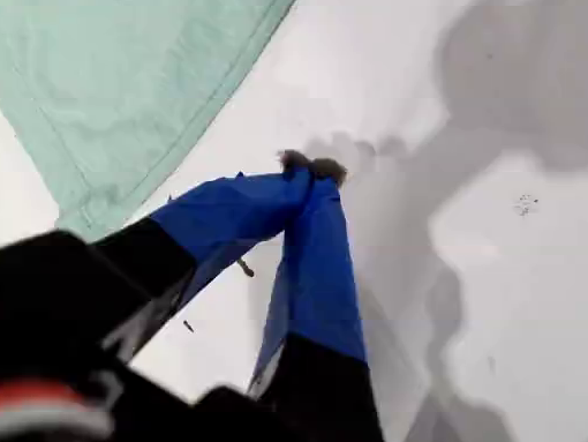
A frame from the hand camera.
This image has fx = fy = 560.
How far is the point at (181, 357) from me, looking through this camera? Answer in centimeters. 23.6
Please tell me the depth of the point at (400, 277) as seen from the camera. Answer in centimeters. 16.8
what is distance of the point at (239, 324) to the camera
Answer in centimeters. 21.4
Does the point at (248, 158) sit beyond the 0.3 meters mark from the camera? No.
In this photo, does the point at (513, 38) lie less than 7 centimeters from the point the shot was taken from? No.
